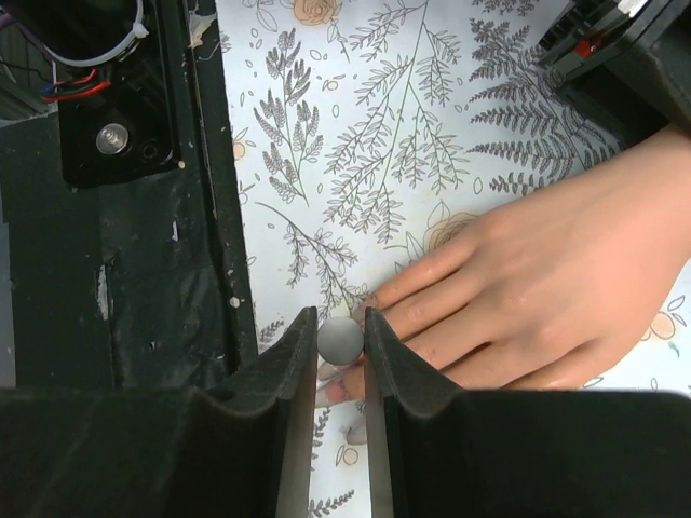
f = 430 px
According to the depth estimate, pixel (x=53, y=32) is 224 mm from the camera.
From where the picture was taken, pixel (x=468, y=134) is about 229 mm away.
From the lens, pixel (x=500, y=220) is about 191 mm away.
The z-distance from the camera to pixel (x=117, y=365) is 225 mm.
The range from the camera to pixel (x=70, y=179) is 247 mm.
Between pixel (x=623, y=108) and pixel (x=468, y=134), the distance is 71 mm.
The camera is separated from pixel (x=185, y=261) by 236 mm.
